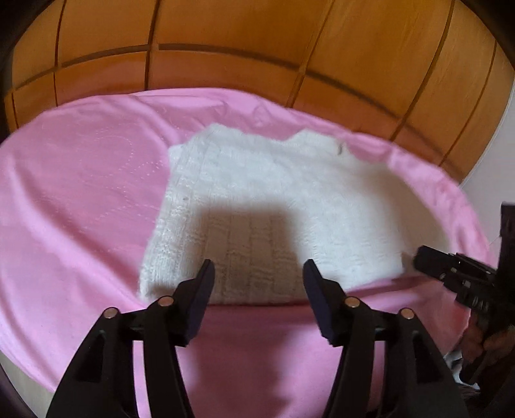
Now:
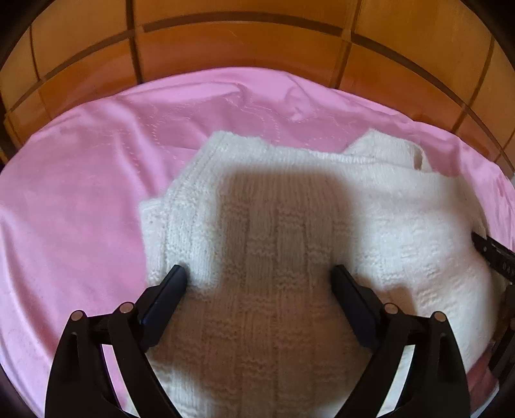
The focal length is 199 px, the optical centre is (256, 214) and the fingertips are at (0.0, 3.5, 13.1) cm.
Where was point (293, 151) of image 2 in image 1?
[257, 137]
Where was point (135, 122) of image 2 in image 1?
[155, 114]
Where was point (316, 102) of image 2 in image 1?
[274, 116]
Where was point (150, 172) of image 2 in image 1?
[171, 140]
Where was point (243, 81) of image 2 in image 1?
[225, 99]
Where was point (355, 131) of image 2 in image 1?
[295, 132]
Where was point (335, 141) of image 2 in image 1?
[281, 136]
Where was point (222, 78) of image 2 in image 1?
[211, 95]
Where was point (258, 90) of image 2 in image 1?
[235, 106]
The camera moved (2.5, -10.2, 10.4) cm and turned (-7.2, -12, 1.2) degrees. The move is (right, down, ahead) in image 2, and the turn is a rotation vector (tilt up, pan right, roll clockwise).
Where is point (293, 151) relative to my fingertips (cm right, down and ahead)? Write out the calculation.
Same point in image 1: (257, 137)
Lens distortion: too large to triangulate
Depth ≈ 15.8 cm
Right of the camera ≈ 3.1 cm
Down from the camera ≈ -5.3 cm
From the fingertips = (right, down, depth) - fingertips = (3.1, -5.3, 15.8) - (0.0, 3.5, 13.1) = (3.1, -8.8, 2.7) cm
Would closing now pinch that exact spot? no
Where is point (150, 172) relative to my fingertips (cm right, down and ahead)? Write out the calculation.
Same point in image 1: (171, 140)
Lens distortion: large, but it has little effect on this depth
With the camera's turn undone = (171, 140) rotated by (7.2, 12, -1.2) degrees = (212, 117)
Disparity in x = 212 - 150 = 62 px
Pixels from centre = 212 - 256 = -44 px
Depth = (focal length × move right - pixels from centre × move ahead) / disparity = (199 × 2.5 - (-44) × 10.4) / 62 = (497.5 - (-457.6)) / 62 = 955.1 / 62 = 15.4 cm
Right of the camera ≈ -9.3 cm
Down from the camera ≈ -3.7 cm
From the fingertips = (right, down, depth) - fingertips = (-9.3, -3.7, 15.4) - (0.0, 3.5, 13.1) = (-9.3, -7.2, 2.3) cm
Would closing now pinch that exact spot? no
